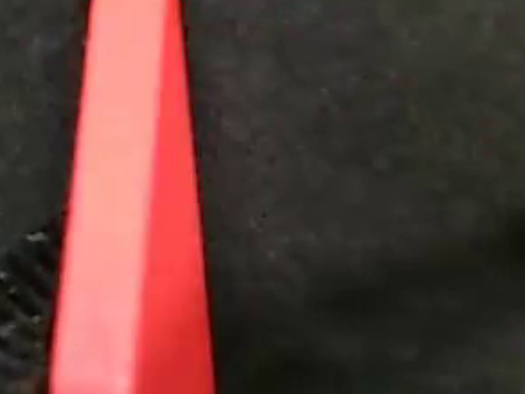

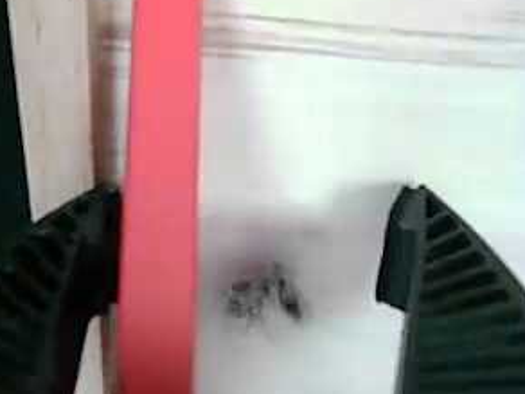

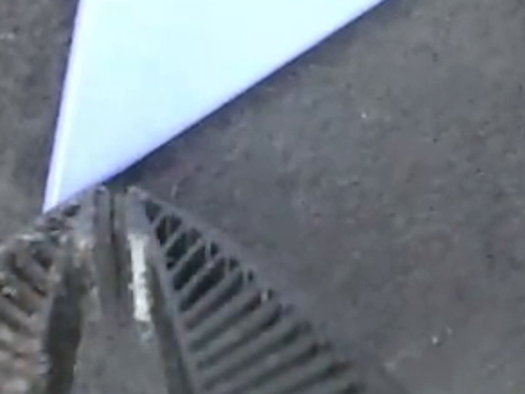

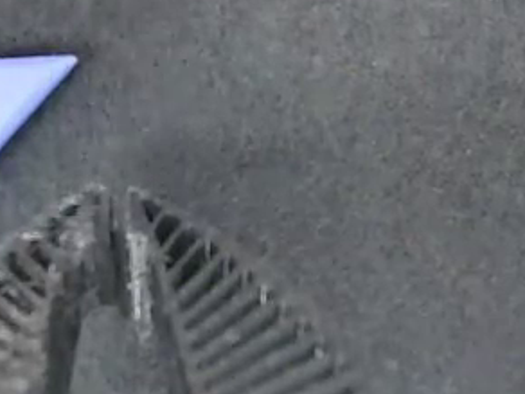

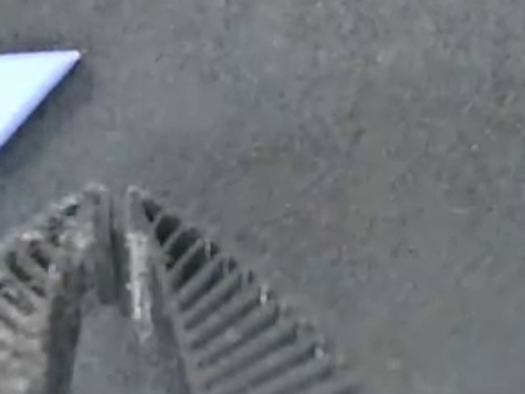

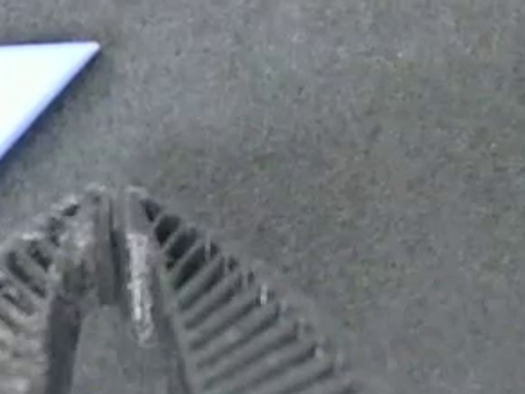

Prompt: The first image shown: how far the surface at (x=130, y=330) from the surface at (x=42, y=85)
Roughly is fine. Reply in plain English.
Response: Around 4 cm.

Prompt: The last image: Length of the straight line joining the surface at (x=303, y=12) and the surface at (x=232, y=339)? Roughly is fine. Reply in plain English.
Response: Best guess: 7 cm.

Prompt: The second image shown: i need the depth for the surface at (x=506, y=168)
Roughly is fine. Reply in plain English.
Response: 12 cm from the camera.

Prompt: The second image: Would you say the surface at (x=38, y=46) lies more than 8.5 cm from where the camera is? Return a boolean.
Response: true

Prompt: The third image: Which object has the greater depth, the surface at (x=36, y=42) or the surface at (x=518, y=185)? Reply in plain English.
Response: The surface at (x=518, y=185).

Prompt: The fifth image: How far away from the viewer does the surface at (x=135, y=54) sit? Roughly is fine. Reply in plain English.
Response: It's about 14 cm away.

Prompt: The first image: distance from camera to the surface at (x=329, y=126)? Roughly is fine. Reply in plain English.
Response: Looks like 11 cm.

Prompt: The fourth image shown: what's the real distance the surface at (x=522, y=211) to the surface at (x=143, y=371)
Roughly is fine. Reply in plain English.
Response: Around 8 cm, point to point.

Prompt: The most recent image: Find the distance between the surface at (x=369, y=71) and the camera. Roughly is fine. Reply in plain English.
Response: 15 cm or so.

